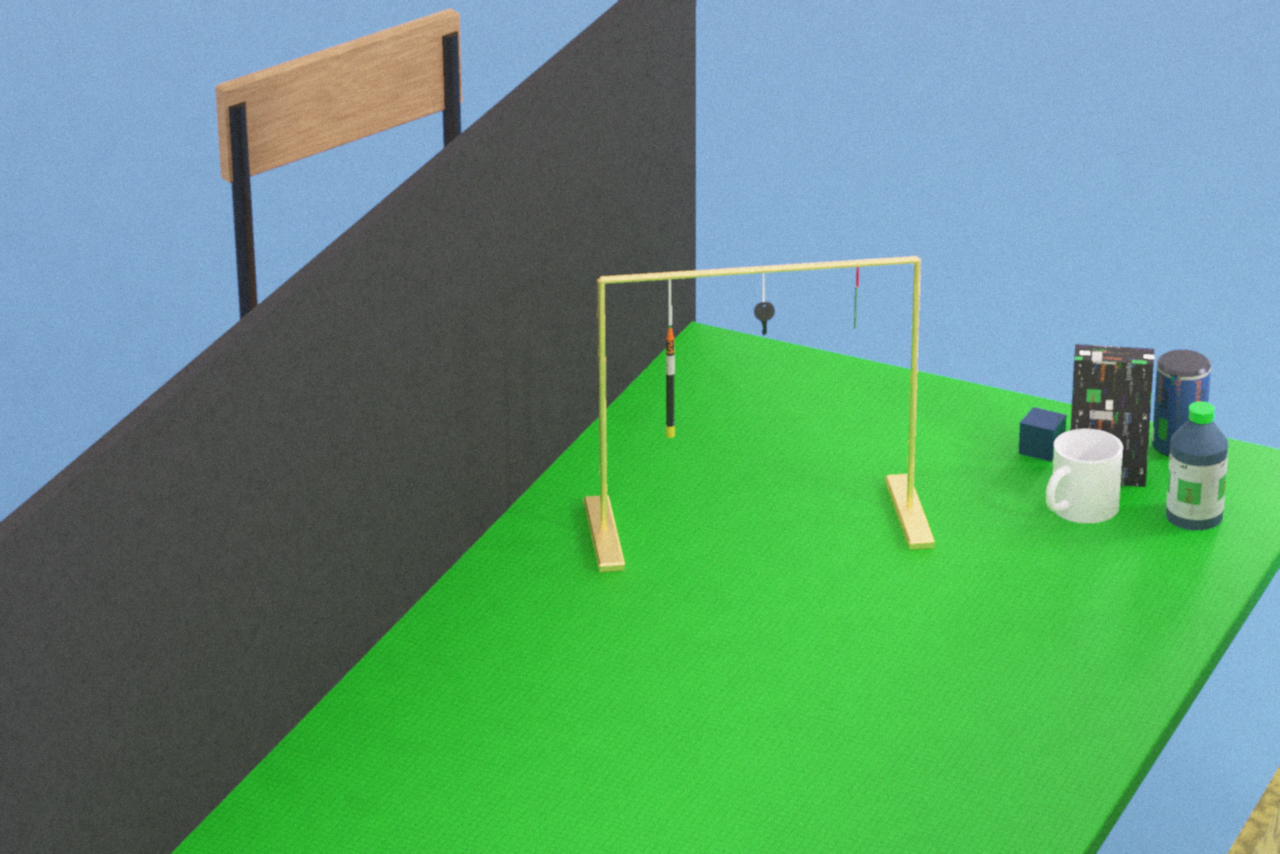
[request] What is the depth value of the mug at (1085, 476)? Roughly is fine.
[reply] 481 centimetres
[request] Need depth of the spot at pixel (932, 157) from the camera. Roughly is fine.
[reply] 747 centimetres
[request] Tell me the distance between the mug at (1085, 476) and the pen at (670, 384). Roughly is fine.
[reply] 51 centimetres
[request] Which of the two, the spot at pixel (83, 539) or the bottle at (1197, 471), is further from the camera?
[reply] the bottle at (1197, 471)
